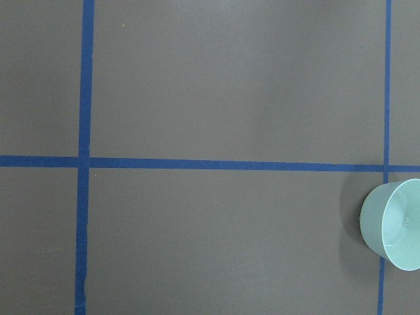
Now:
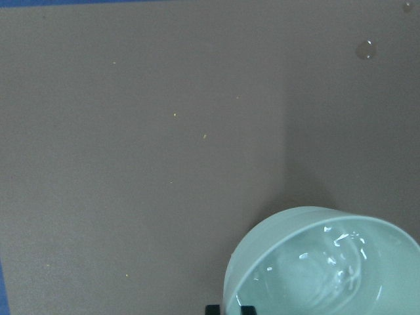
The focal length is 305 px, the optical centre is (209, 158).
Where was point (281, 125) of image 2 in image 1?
out of view
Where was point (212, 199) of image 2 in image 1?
out of view
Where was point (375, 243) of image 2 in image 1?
out of view
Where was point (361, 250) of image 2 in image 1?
out of view
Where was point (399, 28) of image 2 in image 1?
out of view
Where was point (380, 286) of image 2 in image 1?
out of view
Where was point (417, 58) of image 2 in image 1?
out of view
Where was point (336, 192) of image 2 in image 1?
out of view
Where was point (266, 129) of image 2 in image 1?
out of view
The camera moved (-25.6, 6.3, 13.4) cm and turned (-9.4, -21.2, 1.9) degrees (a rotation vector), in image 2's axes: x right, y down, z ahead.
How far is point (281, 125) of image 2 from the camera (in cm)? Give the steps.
Same point in image 1: out of view, so can't triangulate
Depth ≈ 19.7 cm
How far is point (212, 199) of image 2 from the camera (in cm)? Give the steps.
Same point in image 1: out of view, so can't triangulate
Depth ≈ 20.5 cm
